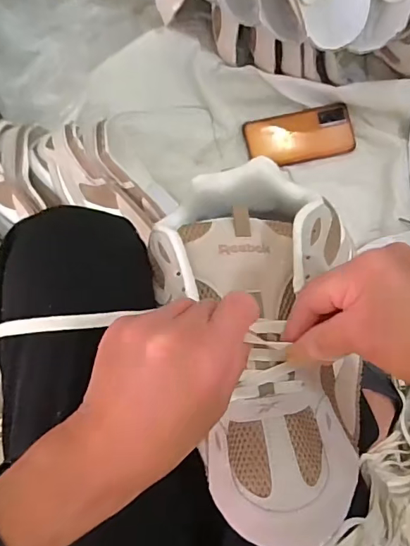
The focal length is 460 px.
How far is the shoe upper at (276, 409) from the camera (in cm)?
31.8
